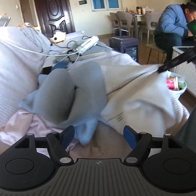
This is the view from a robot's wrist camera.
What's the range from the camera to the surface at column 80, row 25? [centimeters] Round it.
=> 291 cm
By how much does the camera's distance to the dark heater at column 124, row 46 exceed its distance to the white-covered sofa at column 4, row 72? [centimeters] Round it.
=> 70 cm
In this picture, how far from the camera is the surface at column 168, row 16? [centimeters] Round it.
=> 68 cm
